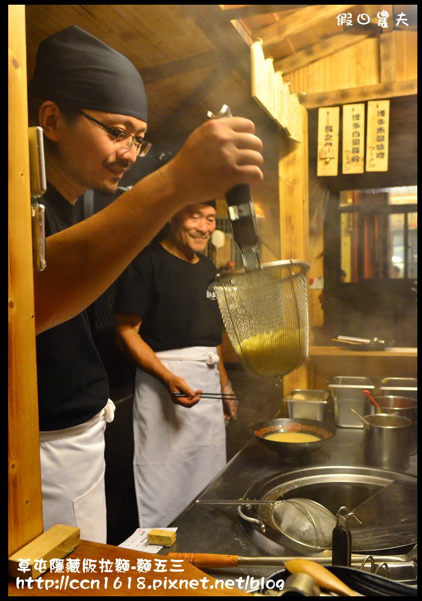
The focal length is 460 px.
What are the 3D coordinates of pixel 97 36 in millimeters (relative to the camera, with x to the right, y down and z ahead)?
(-353, -816, 1419)

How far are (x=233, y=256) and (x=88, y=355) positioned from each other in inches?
103

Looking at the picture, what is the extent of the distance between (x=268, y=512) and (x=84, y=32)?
1.31 meters

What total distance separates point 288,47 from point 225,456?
7.37 feet

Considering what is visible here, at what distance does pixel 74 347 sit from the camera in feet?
3.95

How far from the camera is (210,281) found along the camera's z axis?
2.34 meters

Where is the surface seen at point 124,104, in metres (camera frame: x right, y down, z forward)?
(-0.22, -0.50, 1.17)

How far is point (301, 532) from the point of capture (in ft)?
3.44

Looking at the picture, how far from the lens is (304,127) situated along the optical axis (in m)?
2.74

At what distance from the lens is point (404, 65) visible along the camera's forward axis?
2.64m

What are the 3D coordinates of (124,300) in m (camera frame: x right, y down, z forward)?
(-0.37, 0.00, 1.97)

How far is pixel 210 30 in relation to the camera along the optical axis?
1.69 m

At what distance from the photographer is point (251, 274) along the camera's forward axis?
3.20 feet

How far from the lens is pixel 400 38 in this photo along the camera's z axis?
8.71 ft

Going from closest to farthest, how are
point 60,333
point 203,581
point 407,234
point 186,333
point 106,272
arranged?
point 203,581, point 106,272, point 60,333, point 186,333, point 407,234

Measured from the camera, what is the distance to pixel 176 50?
1714 mm

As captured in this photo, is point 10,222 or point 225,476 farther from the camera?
point 225,476

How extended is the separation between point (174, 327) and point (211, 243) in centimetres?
149

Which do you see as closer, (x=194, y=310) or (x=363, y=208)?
(x=194, y=310)

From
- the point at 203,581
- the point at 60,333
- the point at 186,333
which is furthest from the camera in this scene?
the point at 186,333

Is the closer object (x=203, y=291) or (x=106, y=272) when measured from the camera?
(x=106, y=272)

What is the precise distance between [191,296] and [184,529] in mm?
1306

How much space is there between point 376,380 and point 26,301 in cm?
250
